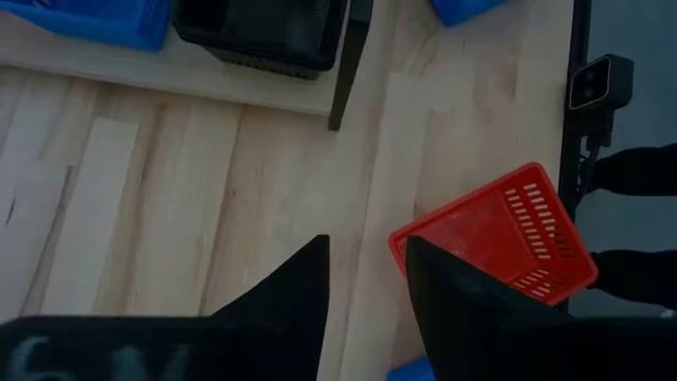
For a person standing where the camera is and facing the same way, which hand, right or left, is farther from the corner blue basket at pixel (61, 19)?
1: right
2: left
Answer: 1: right
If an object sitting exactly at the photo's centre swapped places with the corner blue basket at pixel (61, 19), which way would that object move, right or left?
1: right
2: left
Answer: 2: left
